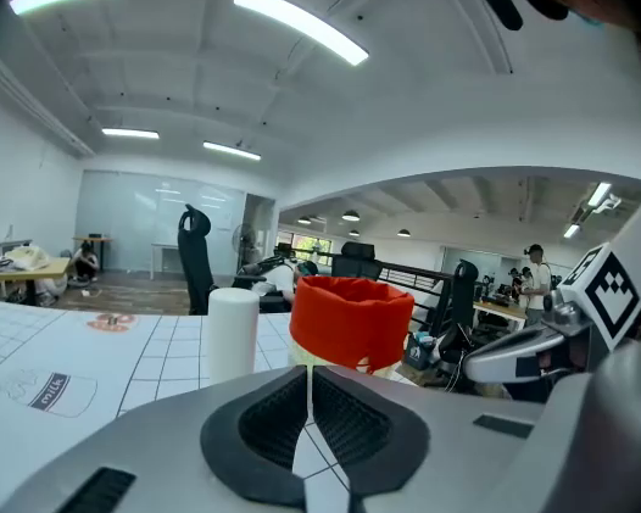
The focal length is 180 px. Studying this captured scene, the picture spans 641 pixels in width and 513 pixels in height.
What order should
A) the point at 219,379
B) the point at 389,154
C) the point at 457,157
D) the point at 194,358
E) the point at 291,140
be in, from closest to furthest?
1. the point at 219,379
2. the point at 194,358
3. the point at 457,157
4. the point at 389,154
5. the point at 291,140

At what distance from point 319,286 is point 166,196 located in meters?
4.949

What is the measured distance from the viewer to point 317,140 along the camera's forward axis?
405.3cm

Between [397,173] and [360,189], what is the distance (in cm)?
79.1

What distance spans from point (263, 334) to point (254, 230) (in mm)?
4986

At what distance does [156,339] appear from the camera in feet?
0.967

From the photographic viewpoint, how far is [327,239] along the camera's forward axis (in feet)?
19.391

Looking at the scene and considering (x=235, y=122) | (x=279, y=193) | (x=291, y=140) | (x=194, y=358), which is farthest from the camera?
(x=279, y=193)

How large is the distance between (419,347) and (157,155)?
238.58 inches

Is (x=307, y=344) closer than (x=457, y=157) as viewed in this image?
Yes

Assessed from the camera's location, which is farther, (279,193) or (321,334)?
(279,193)

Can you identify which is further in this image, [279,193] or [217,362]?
[279,193]

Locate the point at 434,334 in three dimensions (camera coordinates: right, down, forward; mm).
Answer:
(1394, 913, 1919)

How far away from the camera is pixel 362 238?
6.221m

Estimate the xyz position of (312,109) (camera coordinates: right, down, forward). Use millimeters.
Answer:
(-118, -2933, 3167)

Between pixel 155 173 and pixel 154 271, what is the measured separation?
7.516ft

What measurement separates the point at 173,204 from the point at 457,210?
7.274 meters

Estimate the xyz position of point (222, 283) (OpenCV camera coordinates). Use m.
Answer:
(-2.324, 0.609, 3.971)

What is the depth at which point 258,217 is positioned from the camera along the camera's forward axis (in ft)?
16.682

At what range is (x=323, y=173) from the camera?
375.4 cm

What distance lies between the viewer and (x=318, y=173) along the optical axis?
12.805 ft

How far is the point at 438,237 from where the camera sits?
478.7 centimetres

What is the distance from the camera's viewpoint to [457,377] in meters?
1.052
